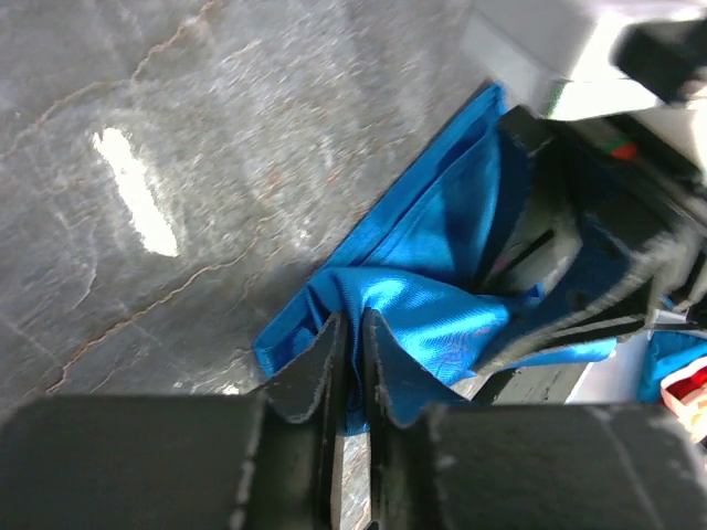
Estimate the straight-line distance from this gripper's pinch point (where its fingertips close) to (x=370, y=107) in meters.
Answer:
0.08

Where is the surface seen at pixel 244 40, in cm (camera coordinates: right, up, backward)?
(-3.1, 6.1, -11.6)

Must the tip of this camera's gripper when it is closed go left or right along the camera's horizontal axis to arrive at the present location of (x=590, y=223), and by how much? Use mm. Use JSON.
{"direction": "right", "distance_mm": 71}

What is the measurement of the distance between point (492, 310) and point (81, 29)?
0.538ft

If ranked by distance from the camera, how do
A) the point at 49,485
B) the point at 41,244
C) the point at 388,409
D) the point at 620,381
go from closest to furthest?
the point at 49,485
the point at 388,409
the point at 41,244
the point at 620,381

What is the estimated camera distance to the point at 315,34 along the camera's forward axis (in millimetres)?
131

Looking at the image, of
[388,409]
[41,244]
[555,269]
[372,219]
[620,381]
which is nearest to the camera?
[388,409]

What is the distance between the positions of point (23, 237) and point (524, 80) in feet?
0.37

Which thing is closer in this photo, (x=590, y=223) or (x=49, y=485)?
(x=49, y=485)

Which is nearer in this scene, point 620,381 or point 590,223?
point 590,223

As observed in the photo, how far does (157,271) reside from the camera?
11.2 centimetres

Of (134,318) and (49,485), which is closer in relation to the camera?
(49,485)

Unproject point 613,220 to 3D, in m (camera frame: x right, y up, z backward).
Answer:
(0.072, 0.013, -0.123)

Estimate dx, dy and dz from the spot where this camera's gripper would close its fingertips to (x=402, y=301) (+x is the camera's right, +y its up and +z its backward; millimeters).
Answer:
(18, 5, -16)

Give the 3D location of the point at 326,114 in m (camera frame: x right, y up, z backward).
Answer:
(-0.011, 0.050, -0.141)

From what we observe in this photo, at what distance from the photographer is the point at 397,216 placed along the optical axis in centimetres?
17.5

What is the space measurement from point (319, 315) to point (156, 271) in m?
0.06

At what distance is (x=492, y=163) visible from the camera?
0.20 m

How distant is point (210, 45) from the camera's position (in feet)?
0.36

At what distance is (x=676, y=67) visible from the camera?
0.259ft

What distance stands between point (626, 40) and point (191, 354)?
0.13 m

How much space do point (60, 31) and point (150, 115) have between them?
0.02 m

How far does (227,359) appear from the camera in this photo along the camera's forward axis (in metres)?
0.13

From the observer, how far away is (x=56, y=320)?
3.85 inches

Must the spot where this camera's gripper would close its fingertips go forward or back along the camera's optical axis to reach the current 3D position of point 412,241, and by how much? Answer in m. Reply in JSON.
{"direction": "forward", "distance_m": 0.035}

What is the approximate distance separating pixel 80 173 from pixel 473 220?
15.9 centimetres

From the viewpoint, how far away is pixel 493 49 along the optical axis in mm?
103
